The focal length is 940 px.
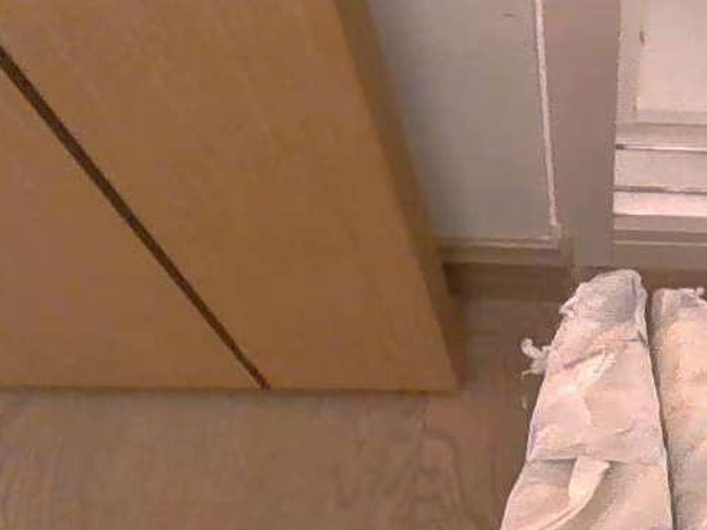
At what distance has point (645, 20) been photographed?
0.80 m

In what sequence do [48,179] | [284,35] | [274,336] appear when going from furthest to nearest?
[274,336] → [48,179] → [284,35]

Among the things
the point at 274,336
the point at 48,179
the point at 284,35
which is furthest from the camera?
the point at 274,336

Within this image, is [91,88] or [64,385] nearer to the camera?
[91,88]

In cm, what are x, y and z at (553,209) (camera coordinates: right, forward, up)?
(15.6, 71.7, 4.3)

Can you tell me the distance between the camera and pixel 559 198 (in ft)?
2.32

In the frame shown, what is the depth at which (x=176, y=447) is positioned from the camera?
31.02 inches

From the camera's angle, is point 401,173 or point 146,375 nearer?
point 401,173

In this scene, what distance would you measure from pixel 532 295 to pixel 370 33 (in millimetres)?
397

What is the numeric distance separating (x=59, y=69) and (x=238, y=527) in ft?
1.37

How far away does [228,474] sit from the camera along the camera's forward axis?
30.19 inches

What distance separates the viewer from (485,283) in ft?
2.60

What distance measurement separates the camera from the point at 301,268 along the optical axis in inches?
22.84

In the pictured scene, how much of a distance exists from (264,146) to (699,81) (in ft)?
1.49

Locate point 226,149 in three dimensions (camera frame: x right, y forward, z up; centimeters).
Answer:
(-5.8, 47.6, 5.5)

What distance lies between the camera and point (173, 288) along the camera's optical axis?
2.028 ft

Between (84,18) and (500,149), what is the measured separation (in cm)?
31.9

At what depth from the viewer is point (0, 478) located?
0.81 m

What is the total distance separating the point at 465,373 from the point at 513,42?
305 mm

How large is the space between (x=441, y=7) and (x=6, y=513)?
532 millimetres

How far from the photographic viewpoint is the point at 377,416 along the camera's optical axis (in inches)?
30.03

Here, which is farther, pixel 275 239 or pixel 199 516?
pixel 199 516

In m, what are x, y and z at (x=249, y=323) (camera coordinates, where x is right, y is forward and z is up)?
(-0.066, 0.653, -0.040)
